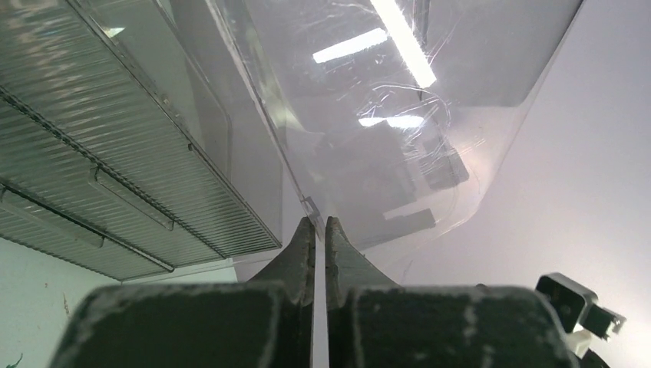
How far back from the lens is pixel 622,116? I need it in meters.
0.544 meters

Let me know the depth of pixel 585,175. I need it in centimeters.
55.8 centimeters

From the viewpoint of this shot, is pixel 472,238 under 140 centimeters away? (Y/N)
Y

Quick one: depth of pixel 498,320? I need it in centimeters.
3.2 centimeters

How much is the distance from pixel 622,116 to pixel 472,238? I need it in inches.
12.4 inches

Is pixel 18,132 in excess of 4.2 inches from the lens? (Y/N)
Y

